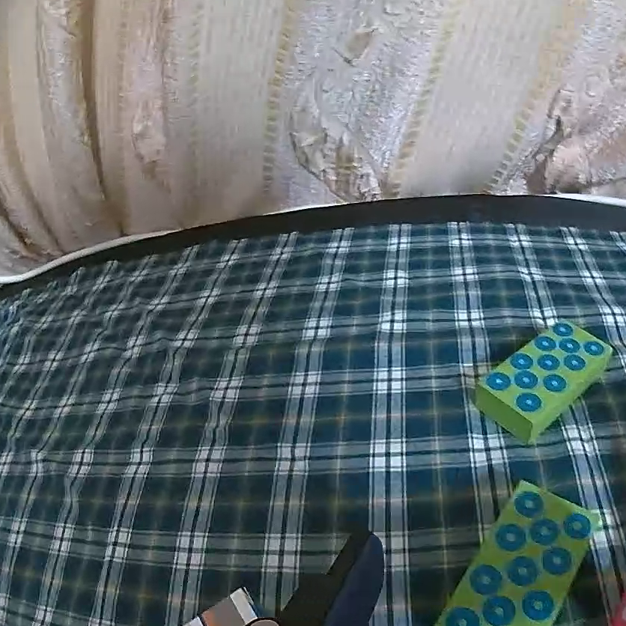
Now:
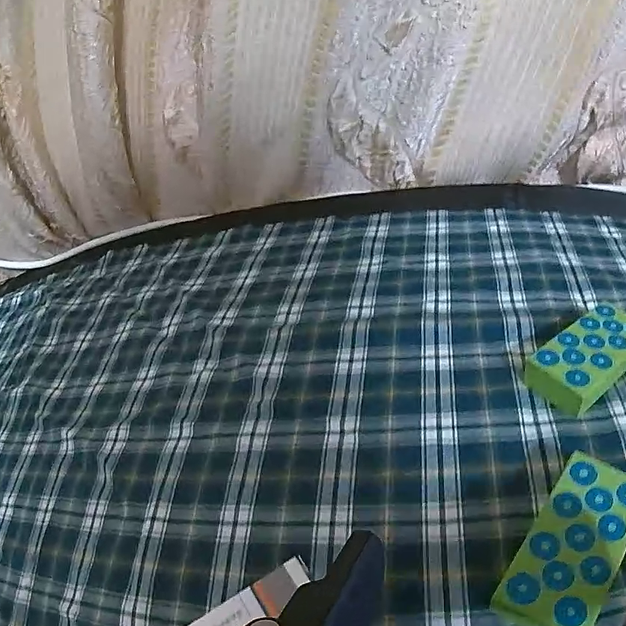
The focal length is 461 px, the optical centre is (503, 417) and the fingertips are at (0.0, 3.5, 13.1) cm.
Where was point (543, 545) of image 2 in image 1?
[484, 580]
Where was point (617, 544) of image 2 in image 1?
[562, 577]
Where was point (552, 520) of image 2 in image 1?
[494, 553]
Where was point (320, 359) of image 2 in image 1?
[274, 382]
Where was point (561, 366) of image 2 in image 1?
[513, 390]
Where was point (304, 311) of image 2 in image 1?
[262, 333]
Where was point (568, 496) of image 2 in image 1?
[512, 528]
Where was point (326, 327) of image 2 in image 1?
[282, 349]
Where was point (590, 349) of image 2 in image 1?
[544, 371]
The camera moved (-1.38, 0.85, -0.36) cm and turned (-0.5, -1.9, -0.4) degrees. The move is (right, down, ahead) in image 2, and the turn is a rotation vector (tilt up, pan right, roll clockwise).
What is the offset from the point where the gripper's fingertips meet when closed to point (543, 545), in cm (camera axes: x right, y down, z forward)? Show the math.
In image 1: (484, 580)
Lens distortion: small
Without the rotation = (484, 580) rotated by (0.5, 1.9, 0.4) degrees = (498, 575)
Parallax in x = 498 − 543 = -45 px
Pixels from centre = 498 − 503 = -5 px
Depth = (focal length × move right − pixels from centre × move ahead) ÷ parallax = (461 × (-1.38) − (-5) × (-0.36)) ÷ (-45) = (-636.18 − 1.8) ÷ (-45) = -637.98 ÷ (-45) = 14.2 cm
Right of the camera ≈ 1.3 cm
Down from the camera ≈ 4.1 cm
Offset = (right, down, depth) − fingertips = (1.3, 4.1, 14.2) − (0.0, 3.5, 13.1) = (1.3, 0.6, 1.1) cm
Would the fingertips close on that exact spot? maybe
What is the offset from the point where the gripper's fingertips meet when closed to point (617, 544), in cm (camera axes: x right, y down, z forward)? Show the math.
In image 1: (562, 577)
Lens distortion: too large to triangulate
Depth ≈ 13.8 cm
Right of the camera ≈ 3.6 cm
Down from the camera ≈ 4.0 cm
Offset = (right, down, depth) − fingertips = (3.6, 4.0, 13.8) − (0.0, 3.5, 13.1) = (3.6, 0.5, 0.7) cm
Would the fingertips close on that exact spot? maybe
